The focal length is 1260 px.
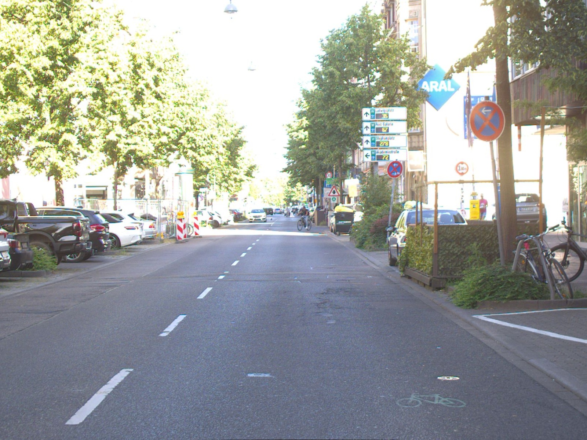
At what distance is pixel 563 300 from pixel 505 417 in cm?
853

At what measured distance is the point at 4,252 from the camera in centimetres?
2491

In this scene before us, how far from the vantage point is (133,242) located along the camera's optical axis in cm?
4555

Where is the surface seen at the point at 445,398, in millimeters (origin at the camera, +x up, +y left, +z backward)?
(-1409, -1204, -9984)

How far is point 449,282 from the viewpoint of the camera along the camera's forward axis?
21603 mm

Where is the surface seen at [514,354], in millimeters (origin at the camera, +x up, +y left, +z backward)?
(-1376, -2272, -12946)

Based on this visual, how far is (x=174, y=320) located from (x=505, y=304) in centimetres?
461

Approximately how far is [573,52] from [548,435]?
905 cm

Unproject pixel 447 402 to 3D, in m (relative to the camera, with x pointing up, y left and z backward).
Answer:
(-1.41, -1.20, -9.79)

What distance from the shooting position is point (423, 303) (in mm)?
20114

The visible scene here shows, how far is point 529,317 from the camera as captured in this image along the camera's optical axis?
54.6ft

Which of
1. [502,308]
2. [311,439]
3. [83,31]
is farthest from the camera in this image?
[83,31]

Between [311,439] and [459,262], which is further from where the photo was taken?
[459,262]

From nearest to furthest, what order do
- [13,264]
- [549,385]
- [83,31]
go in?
[549,385]
[13,264]
[83,31]

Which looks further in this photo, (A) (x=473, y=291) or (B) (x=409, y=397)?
(A) (x=473, y=291)

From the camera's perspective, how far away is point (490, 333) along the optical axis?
49.8ft

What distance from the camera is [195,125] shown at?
67641 mm

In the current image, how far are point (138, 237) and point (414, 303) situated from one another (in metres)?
26.6

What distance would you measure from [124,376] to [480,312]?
25.7 ft

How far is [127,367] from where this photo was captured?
464 inches

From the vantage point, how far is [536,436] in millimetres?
8441

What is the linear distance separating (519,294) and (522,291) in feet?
0.22
